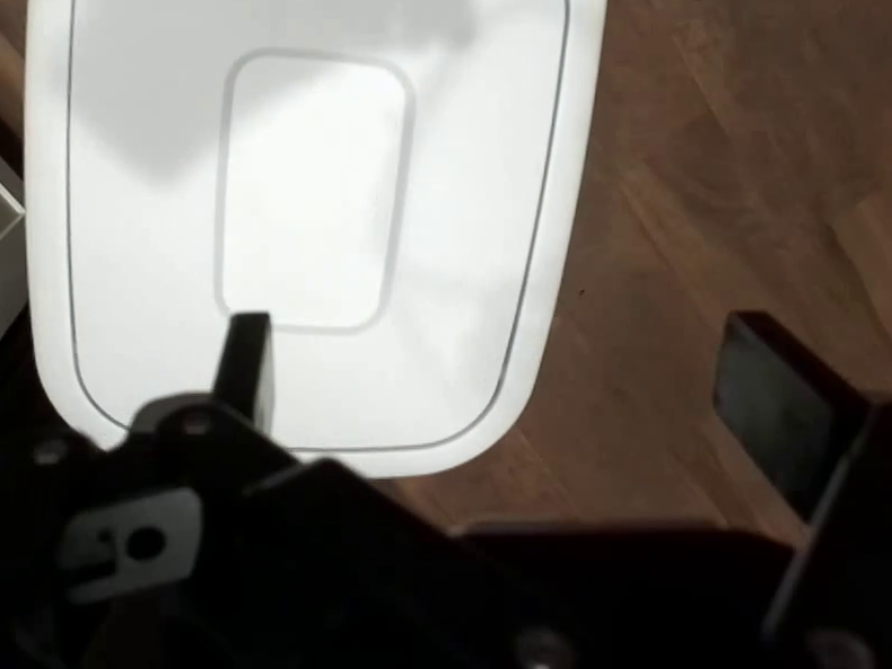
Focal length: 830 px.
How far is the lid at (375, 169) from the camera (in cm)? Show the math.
True span ~ 26.9 cm
Edges: (64, 154), (548, 178)
Apparent span = sqrt((548 - 64)**2 + (178 - 154)**2) = 485 px
Depth = focal length * true span / apparent span = 830 * 26.9 / 485 = 46.0 cm
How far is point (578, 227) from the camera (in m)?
1.13
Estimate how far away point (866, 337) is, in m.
1.23
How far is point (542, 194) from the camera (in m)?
0.48
